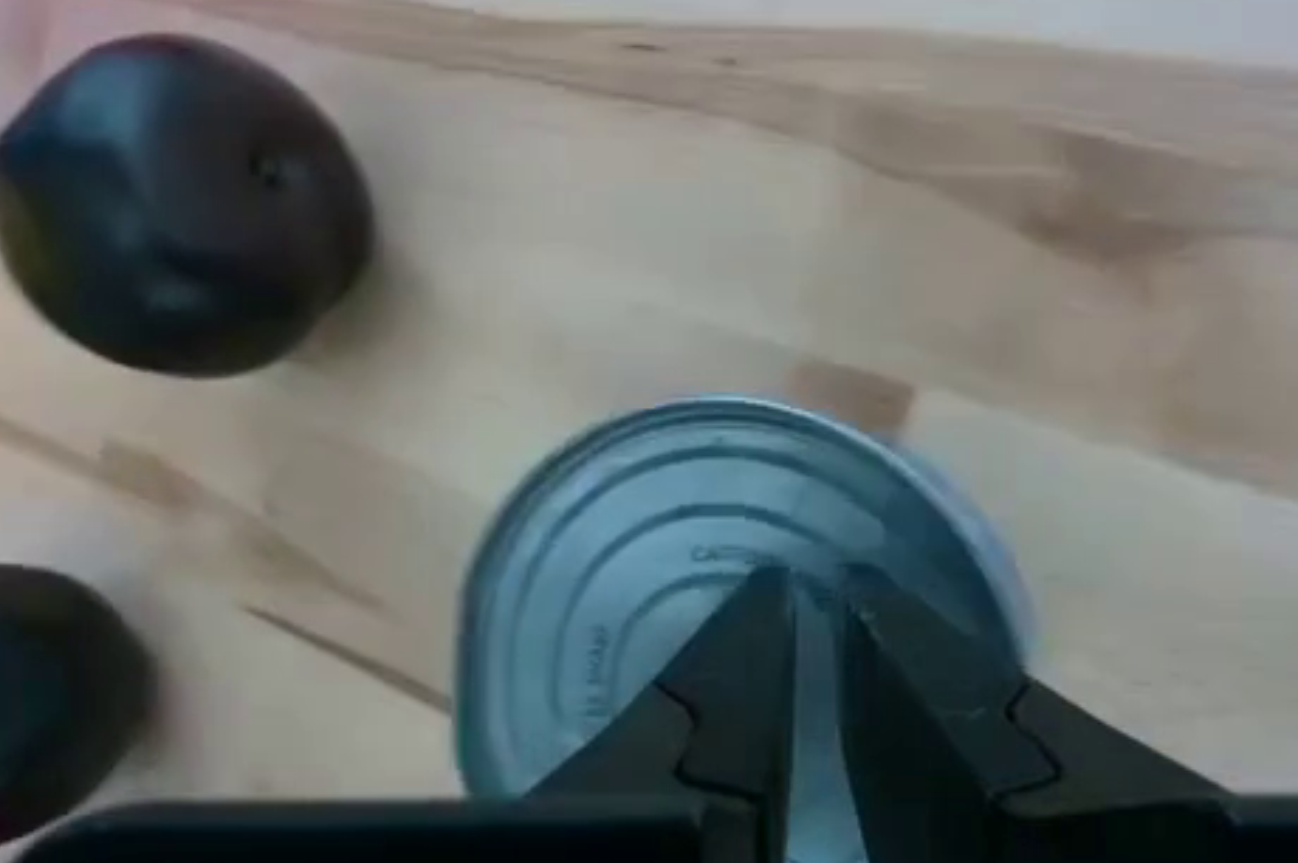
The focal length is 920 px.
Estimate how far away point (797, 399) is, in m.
0.155
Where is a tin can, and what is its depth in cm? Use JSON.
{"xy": [709, 489], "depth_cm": 12.6}
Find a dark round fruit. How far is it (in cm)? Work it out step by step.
Location: (184, 221)
Edge pixels: (62, 332), (290, 85)
Apparent size = sqrt((290 - 62)^2 + (332 - 85)^2) = 336 px
Real size ≈ 5.6 cm
Depth = focal length * real size / apparent size = 920 * 5.6 / 336 = 15.3 cm
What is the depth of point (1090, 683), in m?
0.139
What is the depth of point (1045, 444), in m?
0.141
